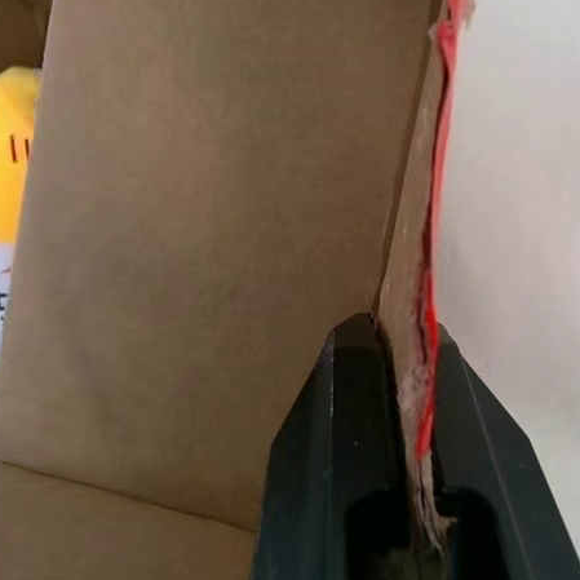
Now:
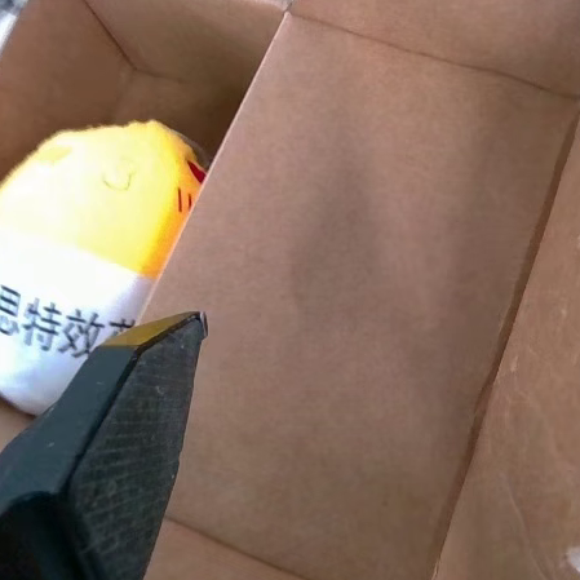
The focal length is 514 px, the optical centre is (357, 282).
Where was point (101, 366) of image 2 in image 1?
on the gripper
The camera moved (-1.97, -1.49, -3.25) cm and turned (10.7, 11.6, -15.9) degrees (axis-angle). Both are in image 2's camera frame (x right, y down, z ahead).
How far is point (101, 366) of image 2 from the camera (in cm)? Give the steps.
Same point in image 1: it moves with the camera, so can't triangulate
Depth by eye ≈ 7.1 cm
